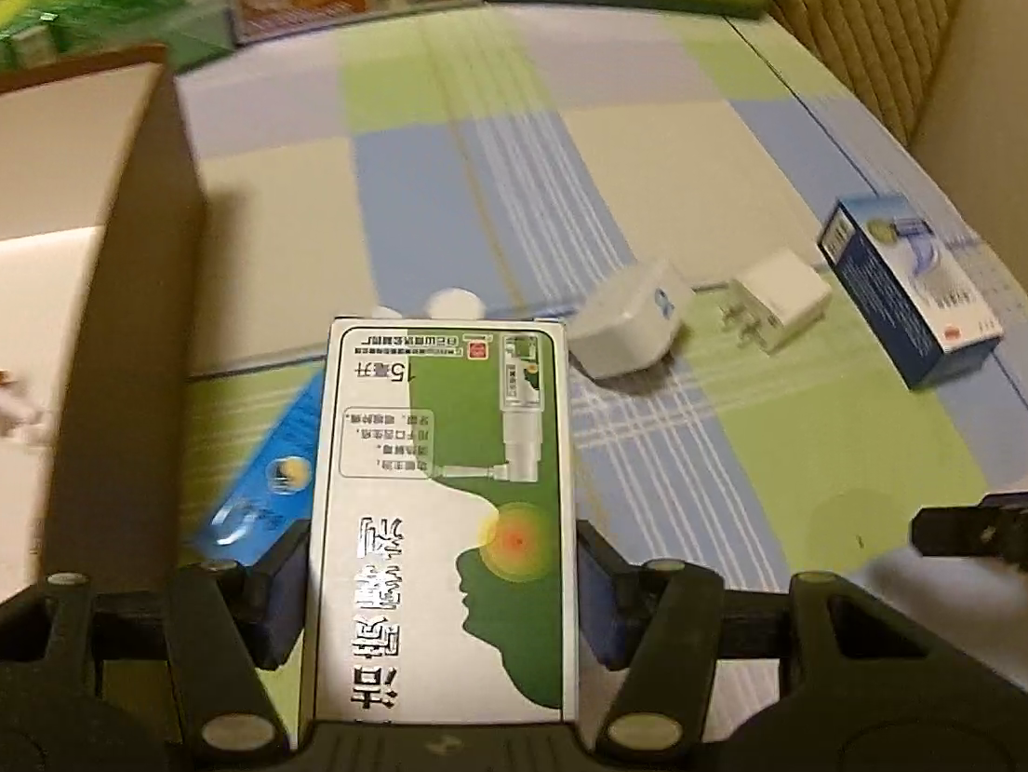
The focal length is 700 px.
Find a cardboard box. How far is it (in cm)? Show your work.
Location: (443, 519)
Edge pixels: (313, 522), (573, 525)
Apparent size = sqrt((573 - 313)^2 + (525 - 522)^2) = 260 px
Physical size ≈ 5.1 cm
Distance = focal length * physical size / apparent size = 700 * 5.1 / 260 = 13.7 cm
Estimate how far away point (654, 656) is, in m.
0.075
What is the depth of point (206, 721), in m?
0.061
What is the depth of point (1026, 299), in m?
0.378
